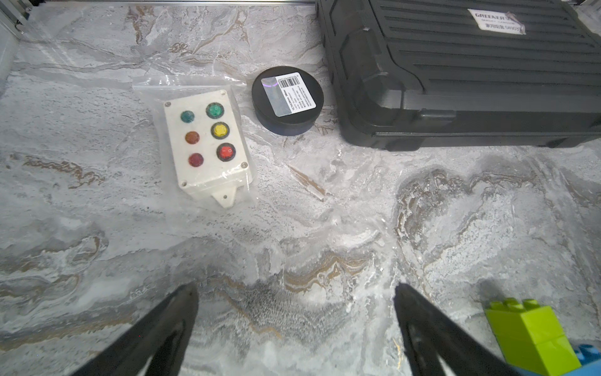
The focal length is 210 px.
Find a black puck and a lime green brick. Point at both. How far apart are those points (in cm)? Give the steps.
Black puck: pixel (286, 90), depth ~ 24.2 cm
Lime green brick: pixel (529, 323), depth ~ 16.3 cm
Difference in the image plane ~ 27.6 cm
Depth difference = 24.2 - 16.3 = 7.9 cm
Straight-line distance = sqrt(difference in the image plane**2 + depth difference**2) = sqrt(27.6**2 + 7.9**2) = 28.7 cm
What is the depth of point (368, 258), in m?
0.198
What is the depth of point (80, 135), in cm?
21.1
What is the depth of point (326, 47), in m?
0.284
